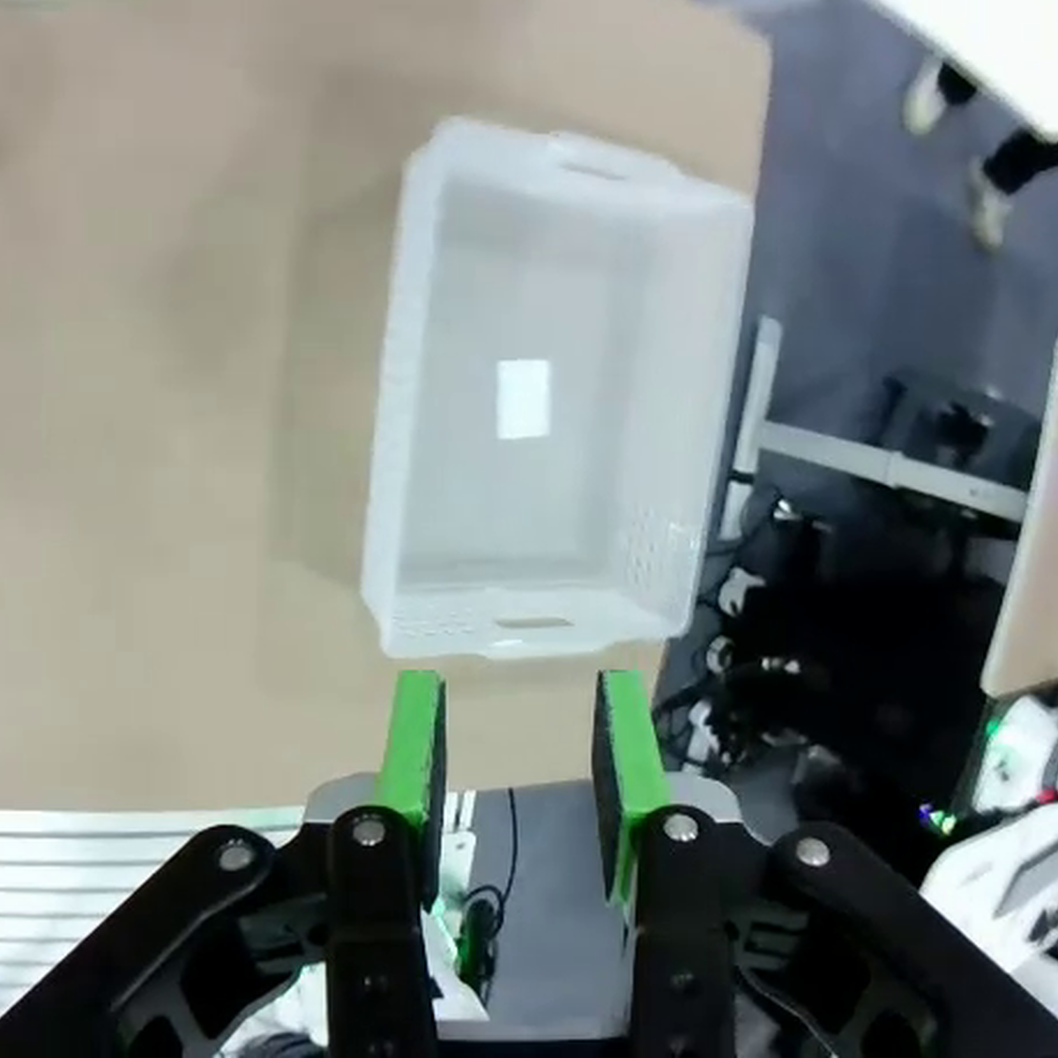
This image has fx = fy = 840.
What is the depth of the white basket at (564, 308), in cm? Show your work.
Real size ≈ 29.7 cm
Opposite edges: (516, 657), (587, 140)
Size in the image = √((587 − 516)² + (657 − 140)²) = 522 px
Depth = focal length × real size ÷ size in the image = 840 × 29.7 ÷ 522 = 47.8 cm
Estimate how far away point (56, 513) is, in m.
0.418
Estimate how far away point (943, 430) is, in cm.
208.0
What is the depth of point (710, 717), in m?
1.921
